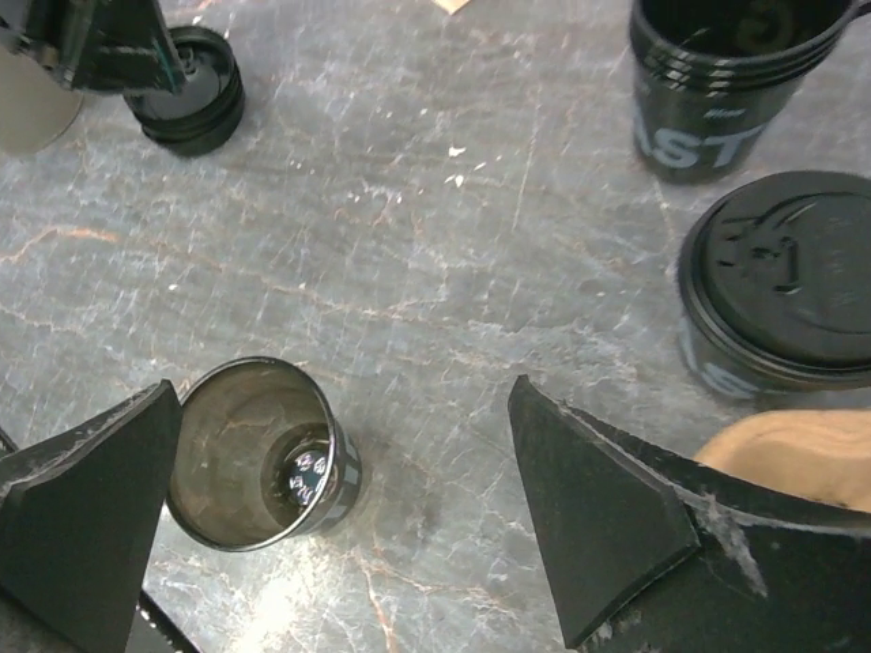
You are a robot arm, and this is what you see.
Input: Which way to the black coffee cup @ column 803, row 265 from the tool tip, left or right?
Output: Right.
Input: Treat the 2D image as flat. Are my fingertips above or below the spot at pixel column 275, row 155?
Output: Below.
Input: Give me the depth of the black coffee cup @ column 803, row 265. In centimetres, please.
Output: ~21.9 centimeters.
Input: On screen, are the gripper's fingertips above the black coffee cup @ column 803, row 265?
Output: No.
